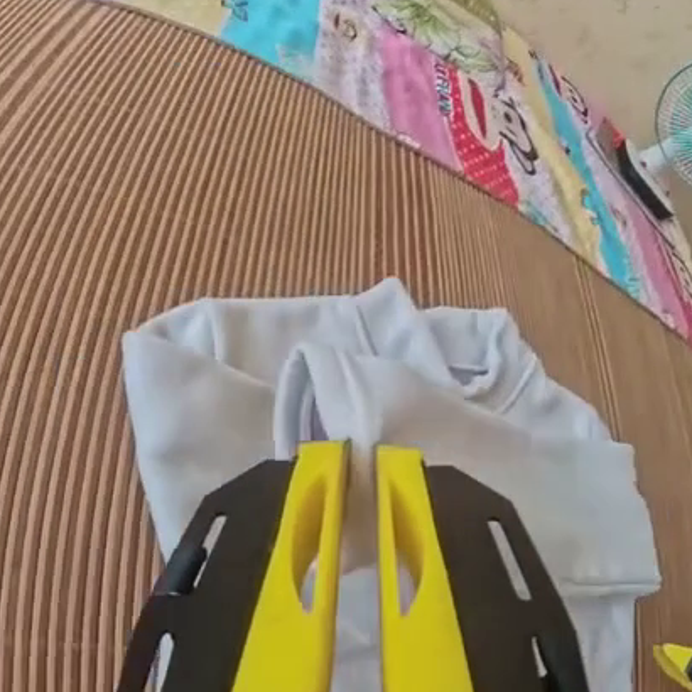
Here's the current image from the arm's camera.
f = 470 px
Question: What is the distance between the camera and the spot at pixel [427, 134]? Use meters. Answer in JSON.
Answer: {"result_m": 0.536}

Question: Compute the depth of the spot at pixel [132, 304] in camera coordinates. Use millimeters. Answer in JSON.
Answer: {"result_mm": 252}

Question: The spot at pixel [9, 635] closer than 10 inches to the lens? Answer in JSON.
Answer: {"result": true}

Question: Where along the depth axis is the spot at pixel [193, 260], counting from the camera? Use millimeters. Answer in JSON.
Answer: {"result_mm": 284}

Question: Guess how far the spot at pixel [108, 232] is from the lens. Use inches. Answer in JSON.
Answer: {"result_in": 10.3}

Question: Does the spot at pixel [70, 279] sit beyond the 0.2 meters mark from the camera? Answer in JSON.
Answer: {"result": true}

